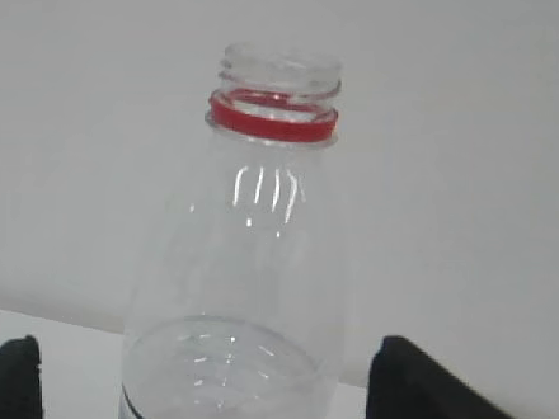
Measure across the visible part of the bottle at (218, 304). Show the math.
Real size ≈ 13.8 cm
Edge pixels: (135, 298), (342, 313)
Apparent size = √((342 - 135)² + (313 - 298)²) = 208 px
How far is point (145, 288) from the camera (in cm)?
41.9
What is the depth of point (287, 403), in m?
0.17
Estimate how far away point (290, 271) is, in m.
0.39
